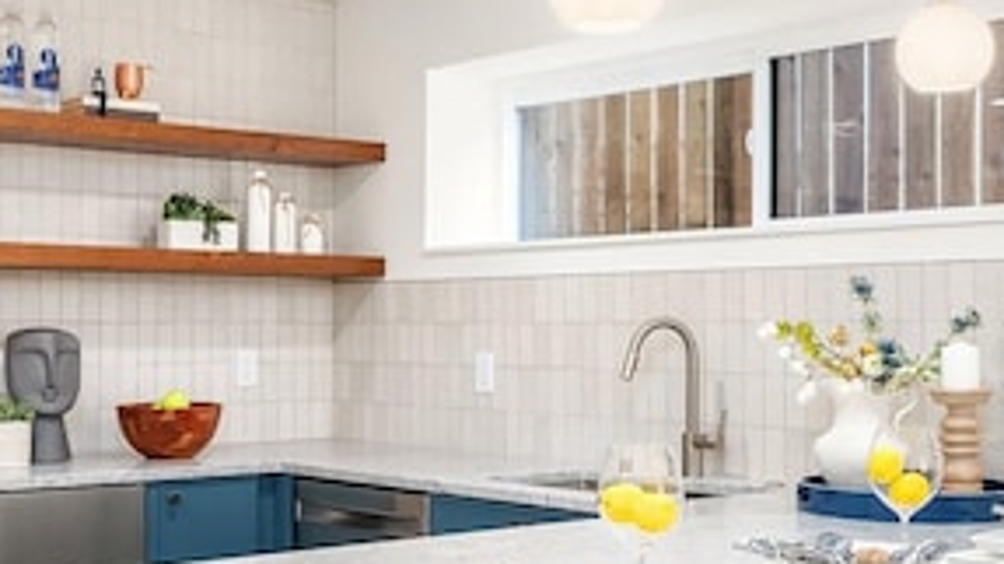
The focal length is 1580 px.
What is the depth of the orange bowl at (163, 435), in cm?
430.9
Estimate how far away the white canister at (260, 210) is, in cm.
478.1
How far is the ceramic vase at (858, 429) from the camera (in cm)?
318.7
